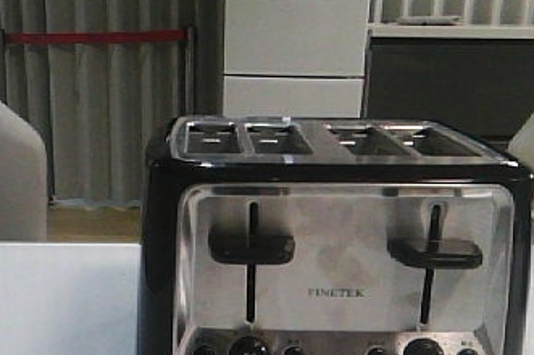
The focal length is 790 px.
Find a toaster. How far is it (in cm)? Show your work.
Location: (337, 263)
Opposite edges: (142, 258), (528, 270)
Size in pixels = sqrt((528 - 142)^2 + (270 - 258)^2) = 386 px
Actual size: about 24.5 cm
Distance from the camera = focal length * actual size / size in pixels = 790 * 24.5 / 386 = 50.1 cm
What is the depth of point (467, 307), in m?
0.51
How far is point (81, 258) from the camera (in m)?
0.86
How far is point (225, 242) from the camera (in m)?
0.49
